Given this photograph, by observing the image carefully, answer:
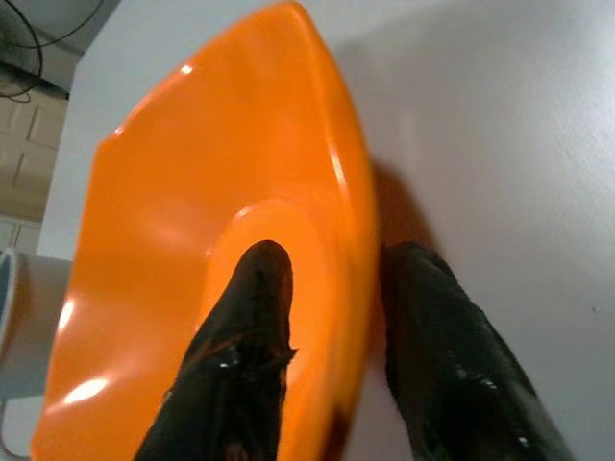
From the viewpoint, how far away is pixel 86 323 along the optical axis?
0.726 feet

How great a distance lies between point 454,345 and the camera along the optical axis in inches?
2.48

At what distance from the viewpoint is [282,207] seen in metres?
0.18

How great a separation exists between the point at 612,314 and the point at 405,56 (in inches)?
4.19

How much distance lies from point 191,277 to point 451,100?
160mm

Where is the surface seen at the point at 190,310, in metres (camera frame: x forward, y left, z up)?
(0.217, 0.065, -0.048)

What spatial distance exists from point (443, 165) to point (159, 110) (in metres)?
0.14

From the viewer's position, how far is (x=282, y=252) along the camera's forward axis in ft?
0.29

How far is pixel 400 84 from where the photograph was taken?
14.4 cm

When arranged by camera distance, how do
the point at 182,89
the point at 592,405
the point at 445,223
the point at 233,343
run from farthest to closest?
the point at 182,89 > the point at 445,223 > the point at 592,405 > the point at 233,343

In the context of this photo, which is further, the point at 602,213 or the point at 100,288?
the point at 100,288

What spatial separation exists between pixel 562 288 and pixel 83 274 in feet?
0.76

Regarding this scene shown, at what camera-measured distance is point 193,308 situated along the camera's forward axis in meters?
0.22

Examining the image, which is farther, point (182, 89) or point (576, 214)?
point (182, 89)

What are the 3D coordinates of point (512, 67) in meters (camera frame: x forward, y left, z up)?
(0.117, -0.062, 0.047)

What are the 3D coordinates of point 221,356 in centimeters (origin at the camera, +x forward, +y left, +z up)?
(6.2, 1.4, -2.1)

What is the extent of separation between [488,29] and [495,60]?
0.01 metres

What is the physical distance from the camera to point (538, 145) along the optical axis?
0.353 ft

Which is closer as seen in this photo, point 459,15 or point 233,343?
point 233,343

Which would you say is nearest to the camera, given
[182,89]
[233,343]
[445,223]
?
[233,343]

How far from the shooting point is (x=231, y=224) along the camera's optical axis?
20.7 cm

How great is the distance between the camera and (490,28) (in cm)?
12.6

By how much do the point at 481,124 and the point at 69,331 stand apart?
22.7 cm
